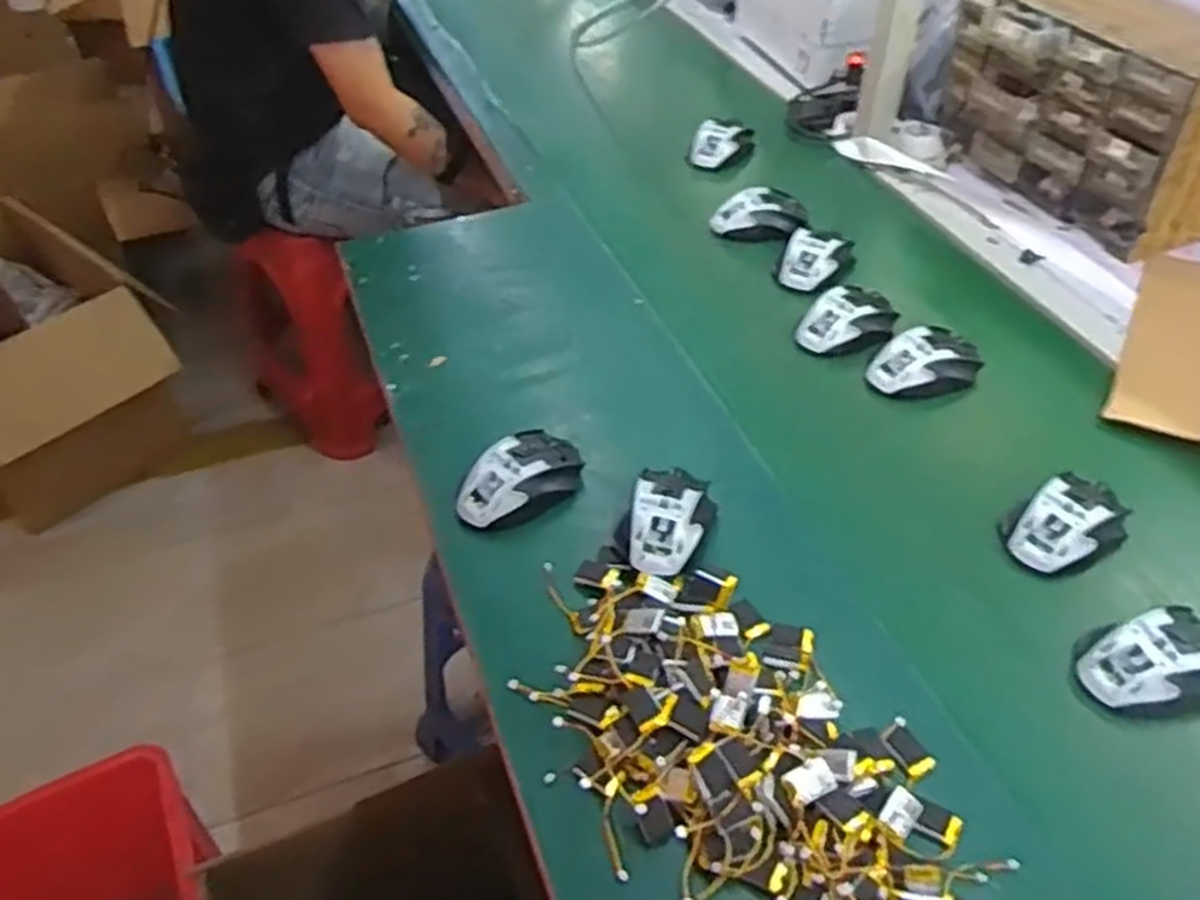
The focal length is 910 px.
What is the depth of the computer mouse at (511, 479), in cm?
78.9
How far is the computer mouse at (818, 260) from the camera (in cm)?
103.6
